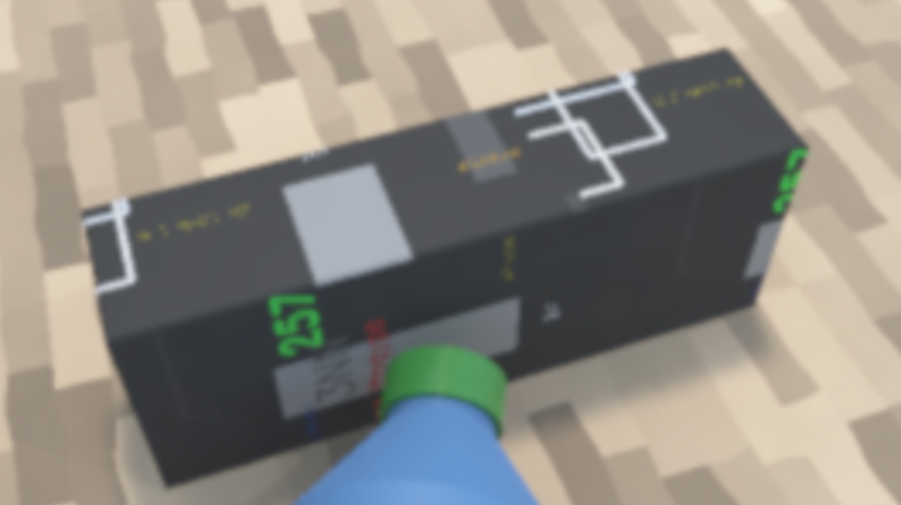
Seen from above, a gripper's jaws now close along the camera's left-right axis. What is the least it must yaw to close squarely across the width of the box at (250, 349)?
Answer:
Around 70°.
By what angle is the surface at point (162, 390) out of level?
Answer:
Around 90°.
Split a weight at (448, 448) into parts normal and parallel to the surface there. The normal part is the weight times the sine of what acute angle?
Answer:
Around 55°.
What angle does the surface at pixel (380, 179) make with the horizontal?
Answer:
Around 0°.
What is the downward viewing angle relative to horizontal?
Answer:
Around 51°.
